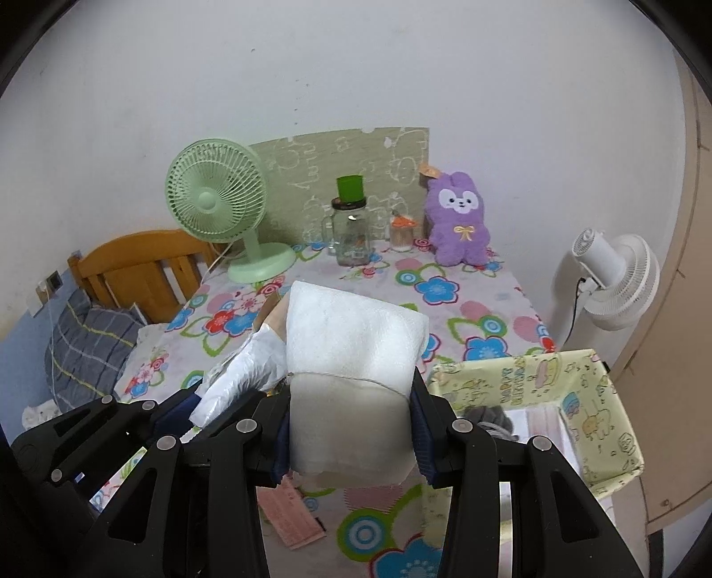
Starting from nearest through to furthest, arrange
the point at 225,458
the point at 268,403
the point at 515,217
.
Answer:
1. the point at 225,458
2. the point at 268,403
3. the point at 515,217

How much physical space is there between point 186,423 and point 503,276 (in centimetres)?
56.7

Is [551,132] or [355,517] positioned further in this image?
[551,132]

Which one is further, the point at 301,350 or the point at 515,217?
the point at 515,217

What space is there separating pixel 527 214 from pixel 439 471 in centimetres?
75.1

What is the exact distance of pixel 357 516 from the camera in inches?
8.11

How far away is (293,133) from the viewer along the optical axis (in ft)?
1.77

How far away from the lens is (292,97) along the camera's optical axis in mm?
484

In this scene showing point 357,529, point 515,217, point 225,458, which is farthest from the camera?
point 515,217

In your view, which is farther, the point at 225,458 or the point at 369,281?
the point at 369,281

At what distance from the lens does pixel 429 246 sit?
2.054 feet

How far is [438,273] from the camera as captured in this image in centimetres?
53.1

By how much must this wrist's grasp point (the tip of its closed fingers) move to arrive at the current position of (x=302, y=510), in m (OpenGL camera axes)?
(-0.050, -0.159, -0.074)

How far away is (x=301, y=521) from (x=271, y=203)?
670 millimetres

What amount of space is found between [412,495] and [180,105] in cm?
91.6

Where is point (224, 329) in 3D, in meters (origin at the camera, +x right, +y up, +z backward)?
(-0.233, -0.044, -0.454)

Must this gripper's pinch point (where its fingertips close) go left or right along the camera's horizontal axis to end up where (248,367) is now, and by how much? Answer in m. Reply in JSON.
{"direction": "left", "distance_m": 0.050}

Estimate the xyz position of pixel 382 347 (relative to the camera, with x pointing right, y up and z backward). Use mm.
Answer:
(11, -17, -104)

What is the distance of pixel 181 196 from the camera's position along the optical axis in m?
0.41

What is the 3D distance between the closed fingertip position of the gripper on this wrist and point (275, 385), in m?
0.04

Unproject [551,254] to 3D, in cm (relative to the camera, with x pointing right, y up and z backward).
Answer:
(58.8, 15.1, -65.3)

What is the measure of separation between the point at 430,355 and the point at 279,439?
0.32 metres

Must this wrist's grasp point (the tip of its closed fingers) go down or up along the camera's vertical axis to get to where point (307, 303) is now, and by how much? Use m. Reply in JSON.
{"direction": "up", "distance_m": 0.037}

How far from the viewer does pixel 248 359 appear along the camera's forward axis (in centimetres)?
12.1

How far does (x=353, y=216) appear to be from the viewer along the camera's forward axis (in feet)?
1.71

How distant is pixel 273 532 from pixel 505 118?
33.03 inches

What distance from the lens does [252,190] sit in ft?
1.41
